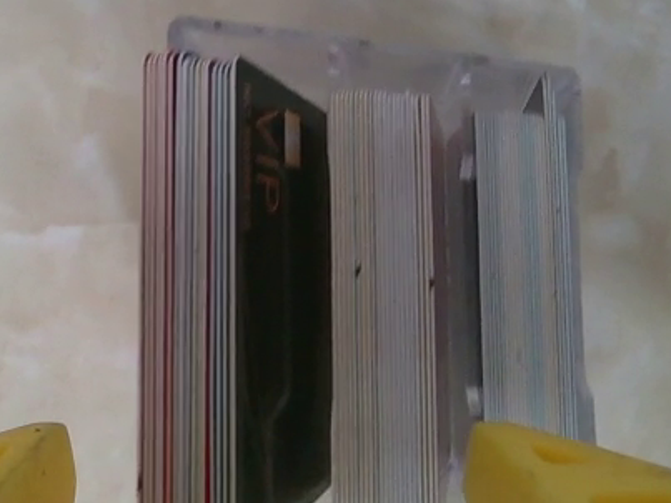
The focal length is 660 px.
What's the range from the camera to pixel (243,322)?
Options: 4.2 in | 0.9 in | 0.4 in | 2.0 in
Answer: 4.2 in
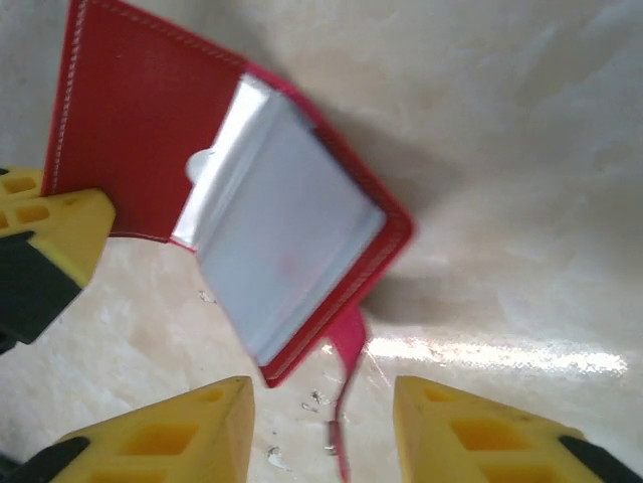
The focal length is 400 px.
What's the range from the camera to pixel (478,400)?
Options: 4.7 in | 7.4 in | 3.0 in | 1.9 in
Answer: 3.0 in
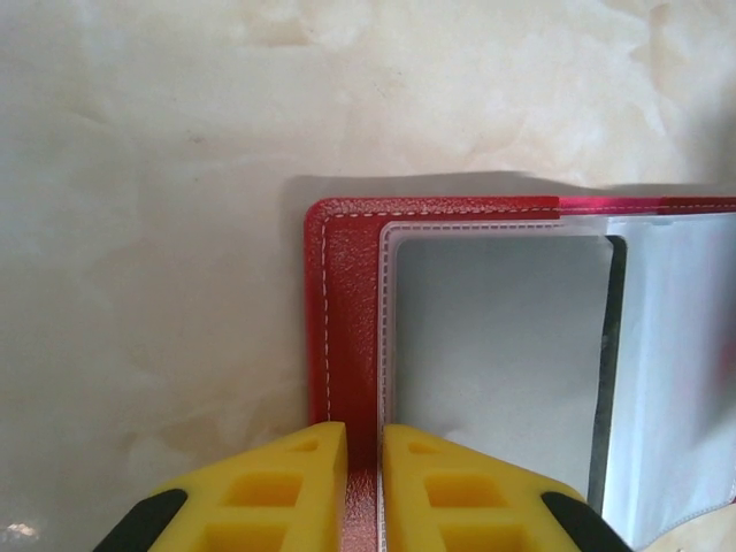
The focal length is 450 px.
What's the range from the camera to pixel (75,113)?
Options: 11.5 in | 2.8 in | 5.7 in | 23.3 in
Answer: 2.8 in
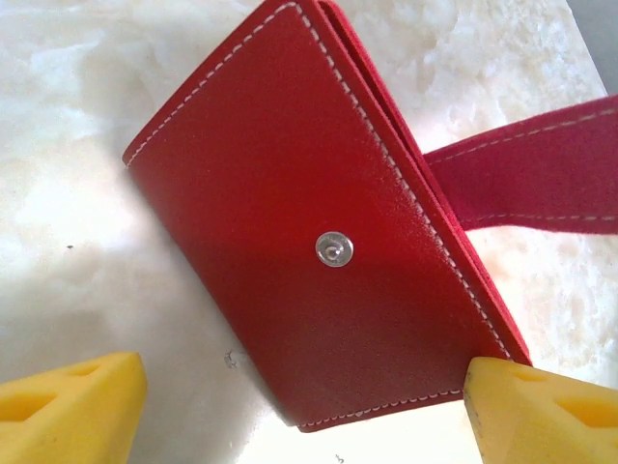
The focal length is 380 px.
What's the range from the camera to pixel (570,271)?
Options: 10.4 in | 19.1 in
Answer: 10.4 in
